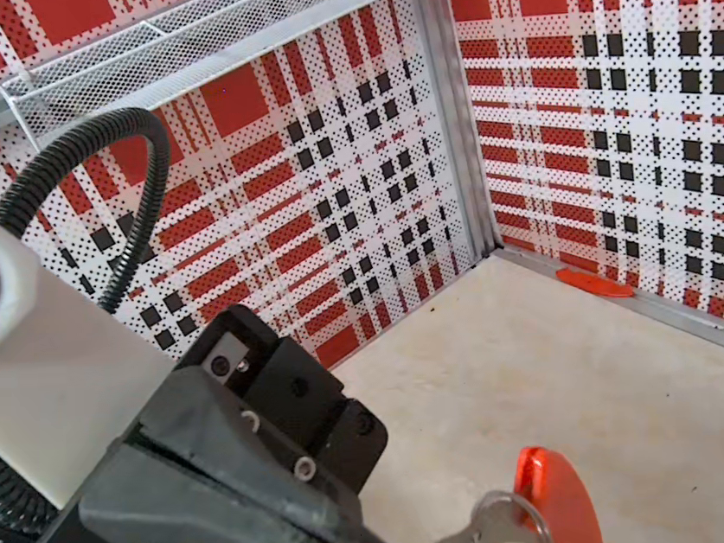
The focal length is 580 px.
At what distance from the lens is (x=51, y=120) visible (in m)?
0.567

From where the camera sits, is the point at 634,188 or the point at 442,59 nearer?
the point at 634,188

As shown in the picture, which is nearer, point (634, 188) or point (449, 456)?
point (449, 456)

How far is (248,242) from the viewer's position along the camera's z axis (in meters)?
0.756

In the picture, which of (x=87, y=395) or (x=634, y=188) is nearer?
(x=87, y=395)

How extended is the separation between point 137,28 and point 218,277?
26.8 cm

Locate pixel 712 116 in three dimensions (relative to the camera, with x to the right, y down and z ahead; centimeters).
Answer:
(34.0, -13.8, 57.2)

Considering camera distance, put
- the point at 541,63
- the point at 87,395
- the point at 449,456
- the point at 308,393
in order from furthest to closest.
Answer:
the point at 541,63 → the point at 449,456 → the point at 308,393 → the point at 87,395

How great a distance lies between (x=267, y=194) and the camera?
0.753m

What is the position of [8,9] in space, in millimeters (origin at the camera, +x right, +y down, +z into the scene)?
(-327, -223, 580)

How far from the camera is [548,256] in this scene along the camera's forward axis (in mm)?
864

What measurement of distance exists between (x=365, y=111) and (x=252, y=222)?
20.5 centimetres

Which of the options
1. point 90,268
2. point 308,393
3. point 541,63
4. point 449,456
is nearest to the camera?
point 308,393

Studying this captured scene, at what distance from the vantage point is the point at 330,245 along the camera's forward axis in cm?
81.9

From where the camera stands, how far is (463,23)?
2.572 ft

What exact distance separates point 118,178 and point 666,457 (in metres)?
0.622

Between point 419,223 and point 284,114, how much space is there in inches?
10.33

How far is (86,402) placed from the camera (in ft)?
0.534

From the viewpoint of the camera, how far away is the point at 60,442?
0.519 ft

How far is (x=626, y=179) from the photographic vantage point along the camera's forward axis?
69.0 centimetres

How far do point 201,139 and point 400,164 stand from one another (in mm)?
284

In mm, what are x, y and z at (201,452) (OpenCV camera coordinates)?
(-37, 40, 133)

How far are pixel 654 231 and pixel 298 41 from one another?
18.65 inches
